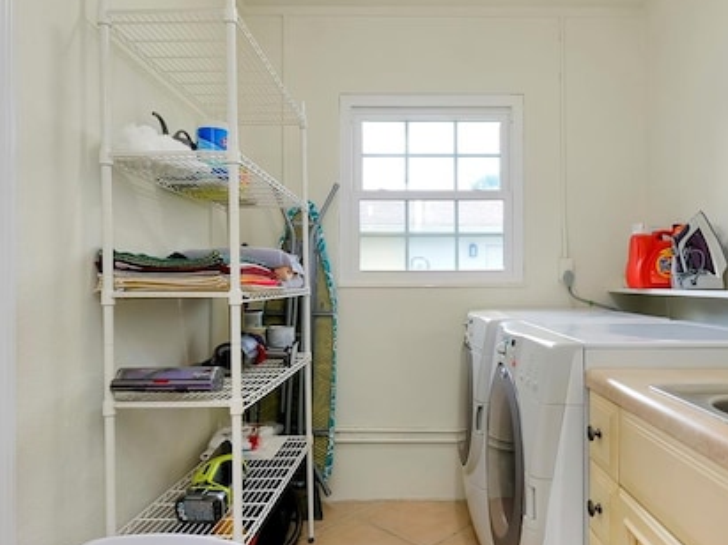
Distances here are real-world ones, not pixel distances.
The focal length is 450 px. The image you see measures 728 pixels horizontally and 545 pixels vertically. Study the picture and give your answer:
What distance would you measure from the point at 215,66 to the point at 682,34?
2078 millimetres

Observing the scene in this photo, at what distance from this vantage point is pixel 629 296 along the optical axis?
2.24 m

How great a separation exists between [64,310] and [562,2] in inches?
100

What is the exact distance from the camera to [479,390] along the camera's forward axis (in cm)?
175

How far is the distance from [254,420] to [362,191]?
4.26ft

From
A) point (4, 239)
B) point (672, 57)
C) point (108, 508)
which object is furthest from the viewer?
point (672, 57)

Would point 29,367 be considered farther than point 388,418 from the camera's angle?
No

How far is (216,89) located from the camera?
1.99 meters

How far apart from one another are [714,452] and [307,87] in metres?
2.36

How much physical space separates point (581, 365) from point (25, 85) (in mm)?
1446

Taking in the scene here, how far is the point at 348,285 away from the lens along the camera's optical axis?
2.42m

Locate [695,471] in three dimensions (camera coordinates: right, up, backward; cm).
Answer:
(52, -31, -65)

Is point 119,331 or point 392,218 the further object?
point 392,218

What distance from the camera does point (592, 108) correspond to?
7.60ft

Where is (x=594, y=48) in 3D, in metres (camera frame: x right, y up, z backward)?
(1.24, 1.19, -2.31)

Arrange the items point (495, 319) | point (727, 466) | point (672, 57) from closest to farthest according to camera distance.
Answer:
point (727, 466), point (495, 319), point (672, 57)

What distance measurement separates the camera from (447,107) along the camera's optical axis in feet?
7.91

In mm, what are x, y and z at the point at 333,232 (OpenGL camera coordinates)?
(-143, 210, -2440)

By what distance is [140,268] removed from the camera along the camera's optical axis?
4.39 feet

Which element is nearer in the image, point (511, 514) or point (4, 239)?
point (4, 239)

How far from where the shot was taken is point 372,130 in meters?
2.48

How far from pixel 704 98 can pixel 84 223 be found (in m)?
2.35

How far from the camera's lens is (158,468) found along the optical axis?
162 cm
